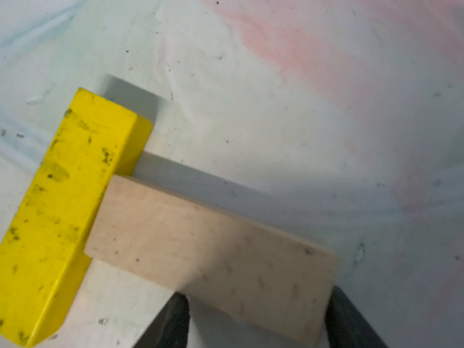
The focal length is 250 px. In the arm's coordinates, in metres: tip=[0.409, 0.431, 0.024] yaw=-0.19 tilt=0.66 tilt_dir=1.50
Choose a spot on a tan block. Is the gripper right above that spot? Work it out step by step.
Tan block: at (211, 257)
Where the gripper would land: (250, 297)
Error right in the picture: about -0.013 m
Error up in the picture: about 0.016 m
Picture right, in the arm's axes = (cos(yaw), sin(yaw)) = (cos(-0.19), sin(-0.19)) = (0.982, -0.189)
Picture up, in the arm's axes = (-sin(yaw), cos(yaw)) = (0.189, 0.982)
Move = error right * picture right + error up * picture up = -0.013 * (0.982, -0.189) + 0.016 * (0.189, 0.982) = (-0.010, 0.018) m
Goal = tip + move = (0.409, 0.431) + (-0.010, 0.018) = (0.399, 0.449) m
Length of the move = sqrt((-0.010)^2 + 0.018^2) = 0.021 m
Lined up (within 0.02 m)? 0.021 >= 0.02, so no
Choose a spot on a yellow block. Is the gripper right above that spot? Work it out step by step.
Yellow block: at (57, 219)
Where the gripper would land: (250, 297)
Error right in the picture: about -0.076 m
Error up in the picture: about 0.027 m
Picture right, in the arm's axes = (cos(yaw), sin(yaw)) = (cos(-0.19), sin(-0.19)) = (0.982, -0.189)
Picture up, in the arm's axes = (-sin(yaw), cos(yaw)) = (0.189, 0.982)
Move = error right * picture right + error up * picture up = -0.076 * (0.982, -0.189) + 0.027 * (0.189, 0.982) = (-0.070, 0.041) m
Goal = tip + move = (0.409, 0.431) + (-0.070, 0.041) = (0.339, 0.472) m
Length of the move = sqrt((-0.070)^2 + 0.041^2) = 0.081 m
Lined up (within 0.02 m)? 0.081 >= 0.02, so no
